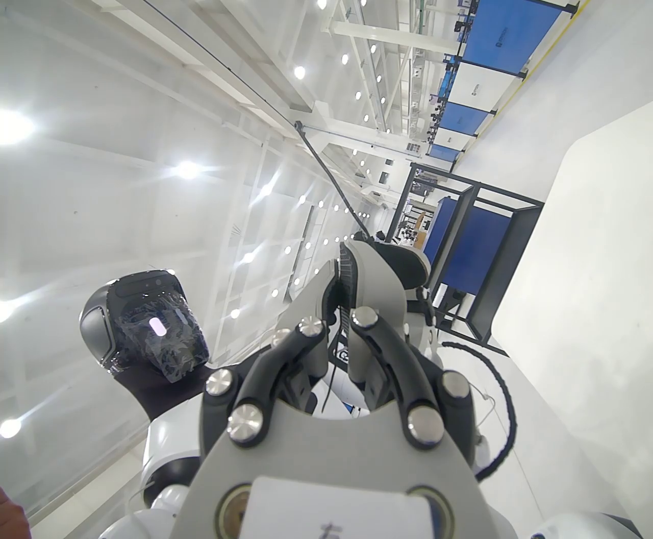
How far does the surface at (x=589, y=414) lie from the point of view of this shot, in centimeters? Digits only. 34
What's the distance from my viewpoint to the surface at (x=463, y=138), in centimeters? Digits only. 468
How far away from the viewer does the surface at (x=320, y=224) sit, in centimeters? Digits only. 691
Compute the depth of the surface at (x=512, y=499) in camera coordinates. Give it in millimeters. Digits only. 1071
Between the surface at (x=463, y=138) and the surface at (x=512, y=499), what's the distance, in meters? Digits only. 5.28
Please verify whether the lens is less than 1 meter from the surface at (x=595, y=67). no
